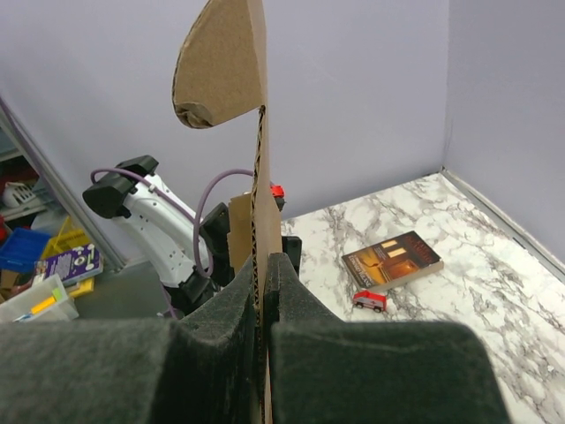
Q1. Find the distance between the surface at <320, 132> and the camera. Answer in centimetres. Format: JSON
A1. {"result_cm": 93.7}

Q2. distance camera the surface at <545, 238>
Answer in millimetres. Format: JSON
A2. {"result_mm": 766}

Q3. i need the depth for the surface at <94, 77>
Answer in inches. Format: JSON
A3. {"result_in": 29.0}

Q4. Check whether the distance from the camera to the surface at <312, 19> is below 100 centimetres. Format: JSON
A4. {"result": true}

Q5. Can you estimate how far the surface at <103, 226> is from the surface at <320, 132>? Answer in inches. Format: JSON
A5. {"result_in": 25.6}

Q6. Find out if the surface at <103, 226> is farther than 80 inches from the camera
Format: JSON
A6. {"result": false}

